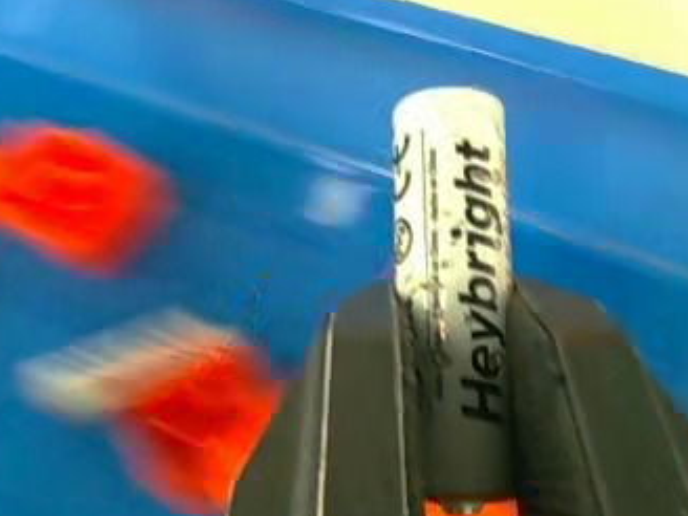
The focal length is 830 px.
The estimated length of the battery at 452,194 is forty-six millimetres.
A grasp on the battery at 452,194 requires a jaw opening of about twelve millimetres.
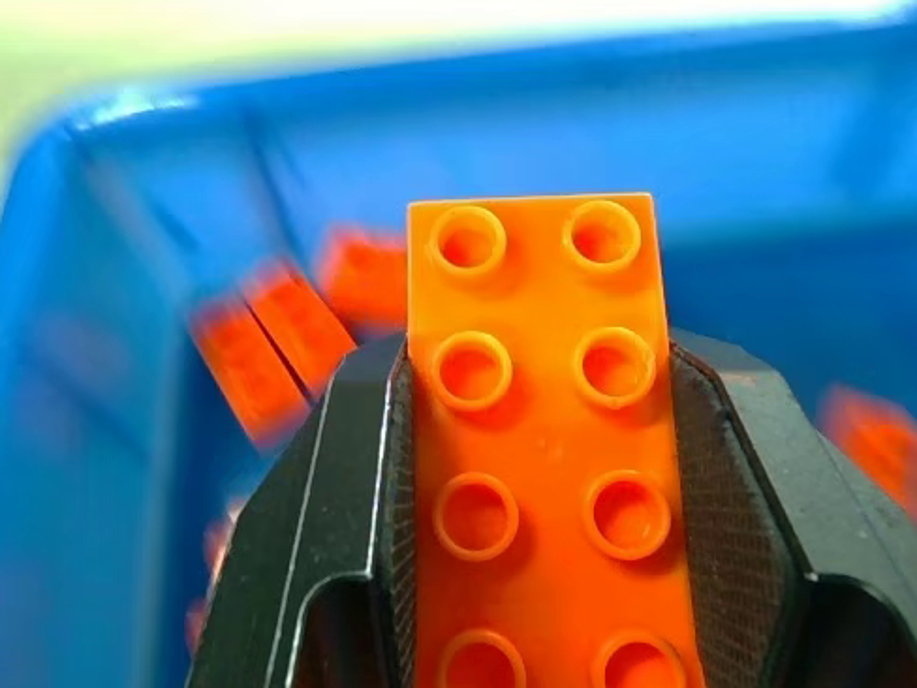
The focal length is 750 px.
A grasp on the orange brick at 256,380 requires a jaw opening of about fifteen millimetres.
